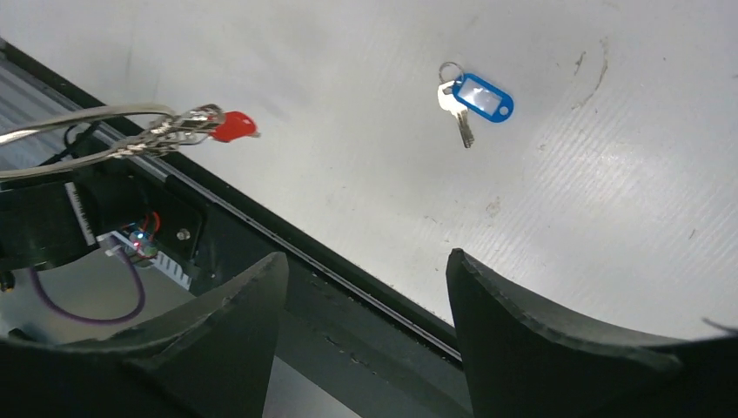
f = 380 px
Which side of the black strip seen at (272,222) is its far side from the gripper, left or right, as the camera sees it?

left

If the black strip is struck on the side facing toward the blue-tagged key seen at (483,97), which way does it get knocked from the camera's view, left or right?

left

If you cropped rows off the bottom of the photo one at a time, which of the black strip or the blue-tagged key seen at (483,97) would disappear first?

the black strip

